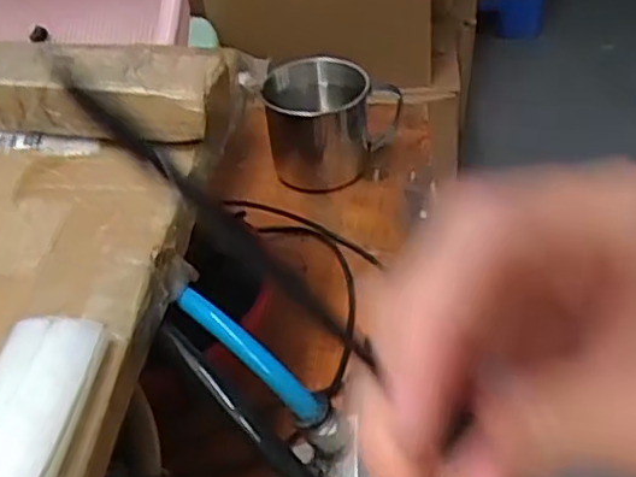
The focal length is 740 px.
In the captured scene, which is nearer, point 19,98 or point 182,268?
point 182,268

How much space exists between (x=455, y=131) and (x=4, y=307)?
4.487ft

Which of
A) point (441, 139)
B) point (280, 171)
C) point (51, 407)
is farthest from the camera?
point (441, 139)

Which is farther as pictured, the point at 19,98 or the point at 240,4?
the point at 240,4

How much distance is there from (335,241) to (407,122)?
163 millimetres

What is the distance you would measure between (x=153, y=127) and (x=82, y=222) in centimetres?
5.2

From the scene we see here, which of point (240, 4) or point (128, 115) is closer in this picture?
point (128, 115)

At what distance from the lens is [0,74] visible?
0.306 meters

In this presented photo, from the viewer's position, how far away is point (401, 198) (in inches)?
19.96

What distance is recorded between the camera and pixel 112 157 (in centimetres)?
30.0

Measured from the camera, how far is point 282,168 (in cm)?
53.3

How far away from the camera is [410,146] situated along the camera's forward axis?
0.556 meters

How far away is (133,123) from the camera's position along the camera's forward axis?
29.8 centimetres

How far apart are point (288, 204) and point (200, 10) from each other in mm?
1007

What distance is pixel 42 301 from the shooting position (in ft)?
0.778

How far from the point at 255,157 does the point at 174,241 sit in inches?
11.22

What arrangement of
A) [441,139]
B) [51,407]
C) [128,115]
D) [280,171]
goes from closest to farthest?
[51,407] < [128,115] < [280,171] < [441,139]

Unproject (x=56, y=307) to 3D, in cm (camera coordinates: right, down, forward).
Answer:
(-8.2, 2.2, 23.5)

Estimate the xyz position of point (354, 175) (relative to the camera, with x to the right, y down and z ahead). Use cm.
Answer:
(2.6, -4.5, 52.2)

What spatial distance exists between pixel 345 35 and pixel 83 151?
3.881 feet

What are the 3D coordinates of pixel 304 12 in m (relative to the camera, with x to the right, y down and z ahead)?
(-0.025, -0.411, 1.332)

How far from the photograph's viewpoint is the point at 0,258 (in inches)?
10.13

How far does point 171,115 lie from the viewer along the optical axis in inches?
11.57
